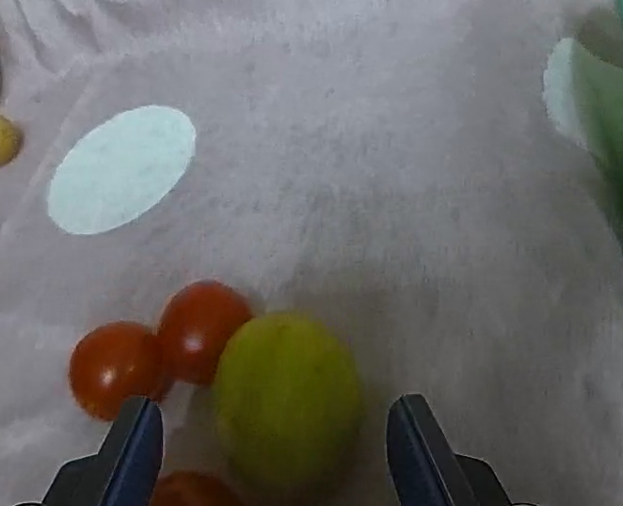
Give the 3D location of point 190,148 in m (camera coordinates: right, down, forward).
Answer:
(-0.047, -0.041, 0.220)

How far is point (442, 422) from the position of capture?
128mm

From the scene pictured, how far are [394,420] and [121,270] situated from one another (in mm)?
121

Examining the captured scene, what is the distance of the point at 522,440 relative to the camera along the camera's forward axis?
0.109 metres

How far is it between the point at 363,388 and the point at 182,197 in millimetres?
102

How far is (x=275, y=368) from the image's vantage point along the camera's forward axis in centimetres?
12.1

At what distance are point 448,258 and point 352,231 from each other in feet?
0.111

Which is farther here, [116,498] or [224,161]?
[224,161]

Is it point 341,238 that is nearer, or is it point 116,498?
point 116,498

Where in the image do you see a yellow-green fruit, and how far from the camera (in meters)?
[288,400], 0.117 meters

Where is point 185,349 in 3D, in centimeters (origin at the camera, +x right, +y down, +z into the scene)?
(-3.2, 2.5, 14.5)

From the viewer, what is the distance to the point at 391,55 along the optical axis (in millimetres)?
213

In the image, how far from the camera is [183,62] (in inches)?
10.04

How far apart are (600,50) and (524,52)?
27 mm

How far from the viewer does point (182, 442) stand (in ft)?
0.481

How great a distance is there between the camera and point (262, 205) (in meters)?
0.192

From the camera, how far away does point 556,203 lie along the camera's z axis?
5.23 inches

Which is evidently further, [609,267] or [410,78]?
[410,78]
